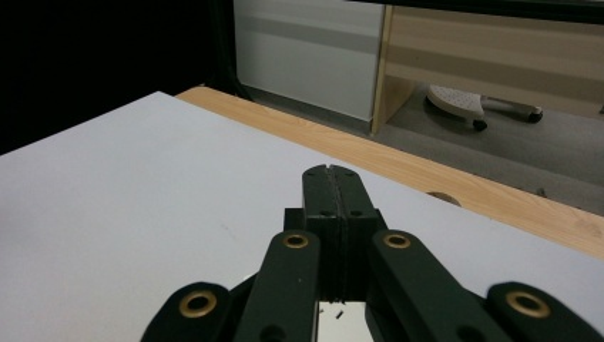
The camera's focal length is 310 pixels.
Range to the spot at (269, 74)? -> 1804 mm.
Is it the spot at (100, 205) or the spot at (271, 260) that's closer to the camera? -> The spot at (271, 260).
Say the depth of the spot at (295, 33). -> 1571 mm.
please estimate depth for the spot at (510, 207) -> 370 mm.
